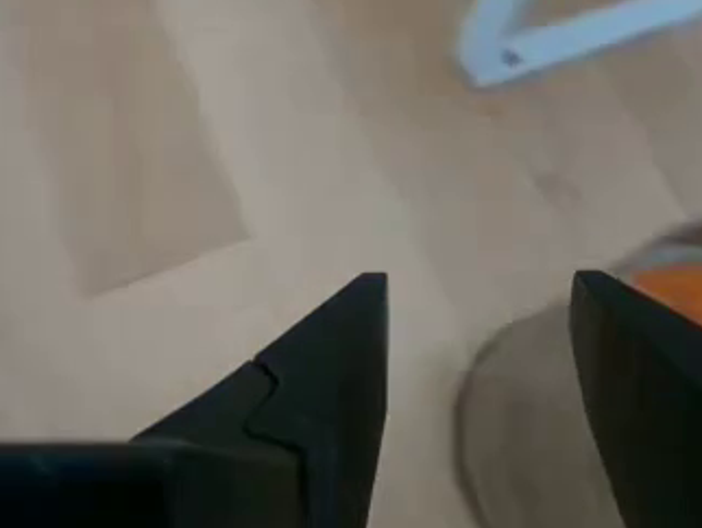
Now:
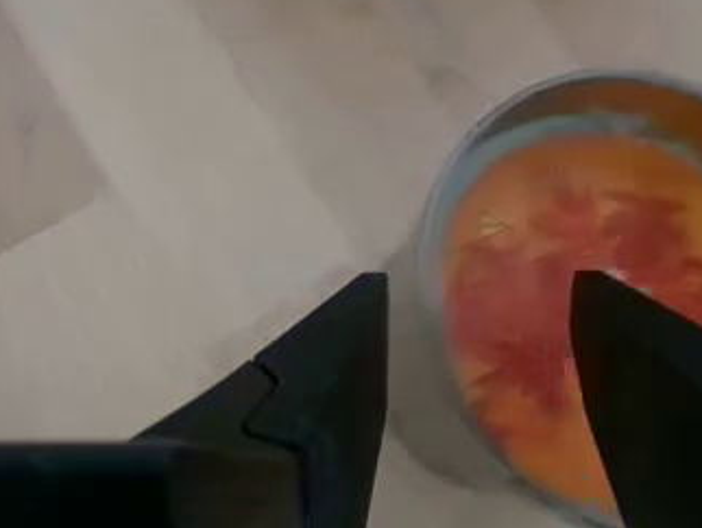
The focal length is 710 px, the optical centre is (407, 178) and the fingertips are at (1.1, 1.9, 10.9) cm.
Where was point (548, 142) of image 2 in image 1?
[681, 268]
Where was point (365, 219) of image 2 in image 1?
[472, 303]
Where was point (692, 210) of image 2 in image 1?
out of view
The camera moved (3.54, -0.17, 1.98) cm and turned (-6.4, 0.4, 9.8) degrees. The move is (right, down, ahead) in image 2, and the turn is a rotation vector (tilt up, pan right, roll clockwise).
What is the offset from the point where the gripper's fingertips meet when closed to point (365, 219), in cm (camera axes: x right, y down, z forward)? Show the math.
In image 1: (472, 303)
Lens distortion: small
With the camera's turn undone = (472, 303) rotated by (6.4, -0.4, -9.8) degrees = (480, 211)
Shift in x = 480 - 365 = 115 px
Pixels from centre = 480 - 407 = 73 px
Depth = (focal length · move right - pixels from centre · move ahead) / shift = (710 · 3.54 - 73 · 1.98) / 115 = (2513.4 - 144.54) / 115 = 2368.86 / 115 = 20.6 cm
Right of the camera = (x - centre x) · depth / focal length = (365 - 407) · 20.6 / 710 = -1.2 cm
Down from the camera = (y - centre y) · depth / focal length = (219 - 178) · 20.6 / 710 = 1.2 cm
From the fingertips = (right, down, depth) - fingertips = (-1.2, 1.2, 20.6) - (1.1, 1.9, 10.9) = (-2.3, -0.7, 9.7) cm
If I closed now, would that point be between the fingertips? no
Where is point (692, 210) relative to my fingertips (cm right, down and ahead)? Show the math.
In image 1: out of view, so can't triangulate
Depth ≈ 16.3 cm
Right of the camera = (x - centre x) · depth / focal length = (692 - 407) · 16.3 / 710 = 6.5 cm
Down from the camera = (y - centre y) · depth / focal length = (210 - 178) · 16.3 / 710 = 0.7 cm
From the fingertips = (right, down, depth) - fingertips = (6.5, 0.7, 16.3) - (1.1, 1.9, 10.9) = (5.4, -1.2, 5.4) cm
If I closed now, would that point be between the fingertips? no
